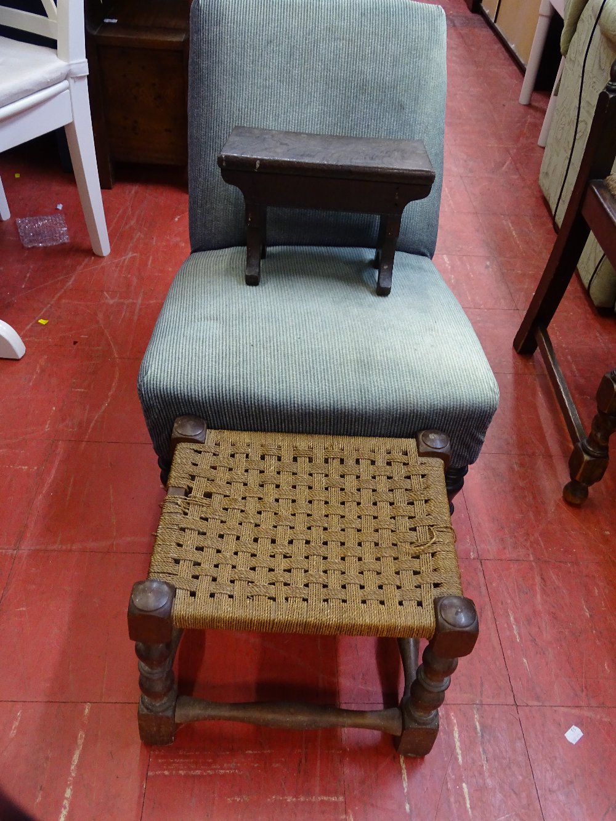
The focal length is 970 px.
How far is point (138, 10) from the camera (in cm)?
229.9
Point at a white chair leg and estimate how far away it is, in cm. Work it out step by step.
Location: (86, 165)
Edges: (73, 79), (100, 254)
Span in the image = sqrt((100 - 73)^2 + (254 - 79)^2) = 177 px
Real span ≈ 36.0 cm
Distance = focal length * real span / span in the image = 970 * 36.0 / 177 = 197.3 cm
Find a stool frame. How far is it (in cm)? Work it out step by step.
Location: (295, 714)
Edges: (138, 655), (468, 653)
Span in the image = sqrt((468 - 138)^2 + (655 - 653)^2) = 330 px
Real span ≈ 43.1 cm
Distance = focal length * real span / span in the image = 970 * 43.1 / 330 = 126.7 cm
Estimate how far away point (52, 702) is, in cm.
134.8
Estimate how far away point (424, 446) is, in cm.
131.7
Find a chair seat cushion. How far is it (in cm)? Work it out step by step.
Location: (316, 350)
Edges: (154, 337), (489, 367)
Span in the image = sqrt((489 - 154)^2 + (367 - 337)^2) = 336 px
Real span ≈ 46.9 cm
Distance = focal length * real span / span in the image = 970 * 46.9 / 336 = 135.4 cm
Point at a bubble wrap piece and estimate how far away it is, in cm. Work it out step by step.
Location: (42, 231)
Edges: (18, 231), (68, 230)
Span in the image = sqrt((68 - 18)^2 + (231 - 230)^2) = 50 px
Real span ≈ 11.3 cm
Distance = focal length * real span / span in the image = 970 * 11.3 / 50 = 219.2 cm
